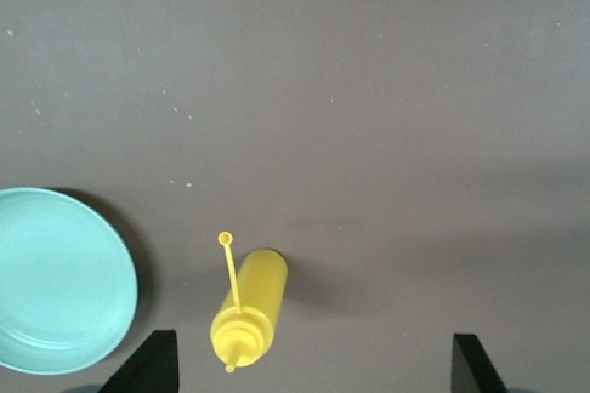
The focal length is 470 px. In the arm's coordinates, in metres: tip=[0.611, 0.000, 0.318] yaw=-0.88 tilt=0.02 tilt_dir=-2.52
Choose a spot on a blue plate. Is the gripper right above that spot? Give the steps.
Blue plate: pixel (46, 272)
Where the gripper would land: (336, 188)
Gap right in the picture ≈ -0.305 m
Gap up in the picture ≈ -0.086 m
Picture right, in the arm's axes = (cos(yaw), sin(yaw)) = (cos(-0.88), sin(-0.88)) = (0.637, -0.771)
Picture up, in the arm's axes = (-sin(yaw), cos(yaw)) = (0.771, 0.637)
Move = gap right × picture right + gap up × picture up = -0.305 × (0.637, -0.771) + (-0.086) × (0.771, 0.637) = (-0.261, 0.180) m
New position = tip + move = (0.611, 0.000) + (-0.261, 0.180) = (0.350, 0.180) m
Distance to move = √((-0.261)² + 0.180²) = 0.317 m
Lined up (within 0.02 m)? 0.317 ≥ 0.02, so no
